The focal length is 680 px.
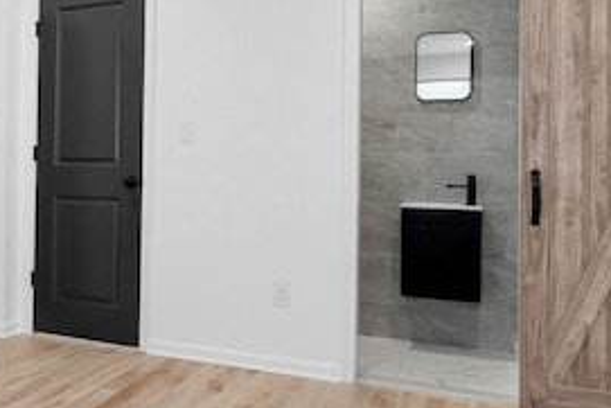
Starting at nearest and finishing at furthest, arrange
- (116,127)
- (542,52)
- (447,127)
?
(542,52) → (116,127) → (447,127)

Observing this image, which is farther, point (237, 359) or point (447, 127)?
point (447, 127)

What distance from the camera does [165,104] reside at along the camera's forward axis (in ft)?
12.2

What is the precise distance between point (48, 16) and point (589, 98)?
2.87 meters

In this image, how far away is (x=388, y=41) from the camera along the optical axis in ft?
15.0

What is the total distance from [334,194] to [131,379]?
1346mm

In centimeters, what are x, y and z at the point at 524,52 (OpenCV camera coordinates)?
(91, -67, 323)

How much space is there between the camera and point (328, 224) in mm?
3512

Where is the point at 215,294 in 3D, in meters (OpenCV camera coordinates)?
(-0.50, 0.48, 3.69)

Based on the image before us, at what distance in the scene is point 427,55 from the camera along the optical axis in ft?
14.8

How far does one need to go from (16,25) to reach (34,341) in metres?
1.93

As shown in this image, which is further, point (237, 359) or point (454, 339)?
point (454, 339)

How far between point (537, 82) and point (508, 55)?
1.32 metres

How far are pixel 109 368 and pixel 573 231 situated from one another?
223 centimetres

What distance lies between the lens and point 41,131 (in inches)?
154

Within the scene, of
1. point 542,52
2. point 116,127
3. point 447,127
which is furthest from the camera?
point 447,127

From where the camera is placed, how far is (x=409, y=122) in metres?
4.57

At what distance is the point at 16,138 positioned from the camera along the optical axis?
3914mm

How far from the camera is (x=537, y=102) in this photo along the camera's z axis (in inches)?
126

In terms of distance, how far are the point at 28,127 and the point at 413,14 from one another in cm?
254

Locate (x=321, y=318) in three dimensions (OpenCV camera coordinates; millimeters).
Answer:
(51, 563, 3538)

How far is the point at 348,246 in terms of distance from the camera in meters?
3.48

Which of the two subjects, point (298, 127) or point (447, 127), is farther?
point (447, 127)
